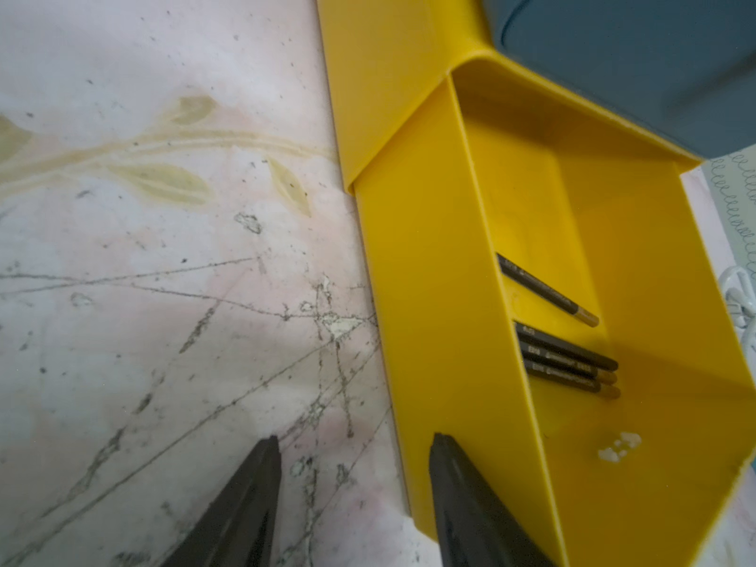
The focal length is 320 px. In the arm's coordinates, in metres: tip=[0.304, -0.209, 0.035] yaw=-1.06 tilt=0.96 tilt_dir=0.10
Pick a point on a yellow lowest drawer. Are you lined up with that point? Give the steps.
Yellow lowest drawer: at (600, 209)
Where the gripper would land if lowered vertically: (328, 450)
Offset right in the image ~ 0.174 m
Offset up in the image ~ 0.127 m
Image right, in the arm's axes = (cos(yaw), sin(yaw)) = (cos(-1.06), sin(-1.06)) = (0.489, -0.872)
Image up, in the arm's axes = (-sin(yaw), cos(yaw)) = (0.872, 0.489)
Move = offset right * image right + offset up * image up = 0.174 * (0.489, -0.872) + 0.127 * (0.872, 0.489) = (0.196, -0.090) m
New position = tip + move = (0.304, -0.209) + (0.196, -0.090) = (0.500, -0.299) m
Distance to move = sqrt(0.196**2 + (-0.090)**2) = 0.216 m
Lined up (within 0.02 m)? 0.216 >= 0.02, so no
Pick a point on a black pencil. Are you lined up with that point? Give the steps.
Black pencil: at (511, 270)
Where the gripper would land if lowered vertically: (328, 450)
Offset right in the image ~ 0.097 m
Offset up in the image ~ 0.077 m
Image right, in the arm's axes = (cos(yaw), sin(yaw)) = (cos(-1.06), sin(-1.06)) = (0.489, -0.872)
Image up, in the arm's axes = (-sin(yaw), cos(yaw)) = (0.872, 0.489)
Move = offset right * image right + offset up * image up = 0.097 * (0.489, -0.872) + 0.077 * (0.872, 0.489) = (0.115, -0.047) m
New position = tip + move = (0.304, -0.209) + (0.115, -0.047) = (0.419, -0.256) m
Distance to move = sqrt(0.115**2 + (-0.047)**2) = 0.124 m
Lined up (within 0.02 m)? 0.124 >= 0.02, so no
